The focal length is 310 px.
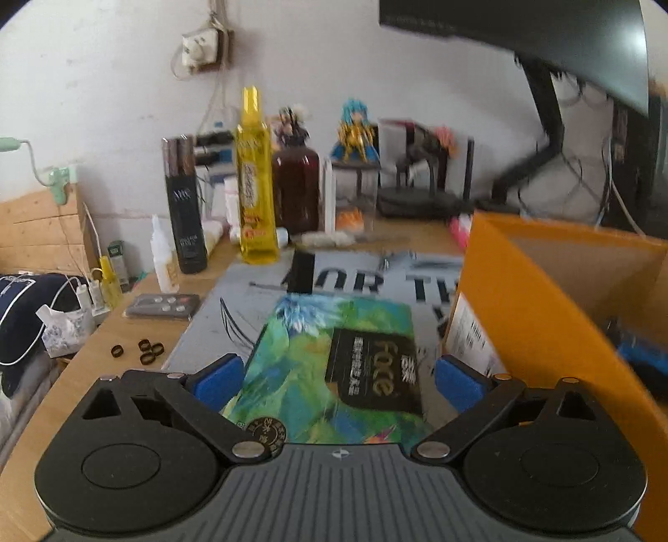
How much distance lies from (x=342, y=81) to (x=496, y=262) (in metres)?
0.602

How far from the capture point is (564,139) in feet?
1.922

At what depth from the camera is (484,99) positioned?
1.864ft

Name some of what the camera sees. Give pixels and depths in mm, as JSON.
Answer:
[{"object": "remote", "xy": [165, 304], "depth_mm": 287}, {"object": "open orange box", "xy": [517, 329], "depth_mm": 134}, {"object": "grey desk mat", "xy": [359, 283], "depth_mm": 340}]

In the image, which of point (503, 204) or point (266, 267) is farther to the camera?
point (503, 204)

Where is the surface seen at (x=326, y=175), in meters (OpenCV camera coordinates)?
(-0.021, -0.149, 0.405)

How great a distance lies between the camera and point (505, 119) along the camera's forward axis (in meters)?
0.586

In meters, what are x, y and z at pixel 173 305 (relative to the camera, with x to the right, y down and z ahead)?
(-0.174, 0.021, 0.288)

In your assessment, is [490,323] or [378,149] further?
[378,149]

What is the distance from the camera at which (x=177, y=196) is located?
0.311 m

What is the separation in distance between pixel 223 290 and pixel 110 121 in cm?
72.9

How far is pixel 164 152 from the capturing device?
0.286 metres

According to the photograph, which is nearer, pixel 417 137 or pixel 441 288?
pixel 441 288

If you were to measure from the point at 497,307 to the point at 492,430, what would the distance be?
0.100 metres

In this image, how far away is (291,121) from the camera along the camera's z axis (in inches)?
15.27

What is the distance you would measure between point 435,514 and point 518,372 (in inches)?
4.41

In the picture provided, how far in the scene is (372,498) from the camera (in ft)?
0.151

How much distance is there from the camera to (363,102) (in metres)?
0.594
